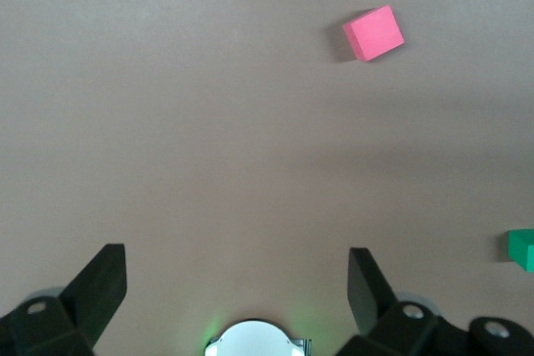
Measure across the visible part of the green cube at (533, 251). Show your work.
Real size ~ 7.1 cm
Edge pixels: (533, 229), (533, 271)
Size in pixels = 271 - 229 = 42 px
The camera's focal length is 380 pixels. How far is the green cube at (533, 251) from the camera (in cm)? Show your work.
Distance from the camera = focal length * real size / size in pixels = 380 * 7.1 / 42 = 64.2 cm
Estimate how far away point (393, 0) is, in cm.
58.3
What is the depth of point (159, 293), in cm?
70.2
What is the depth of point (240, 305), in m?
0.703
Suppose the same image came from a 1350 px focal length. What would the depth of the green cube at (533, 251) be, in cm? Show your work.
Distance from the camera = focal length * real size / size in pixels = 1350 * 7.1 / 42 = 228.2 cm
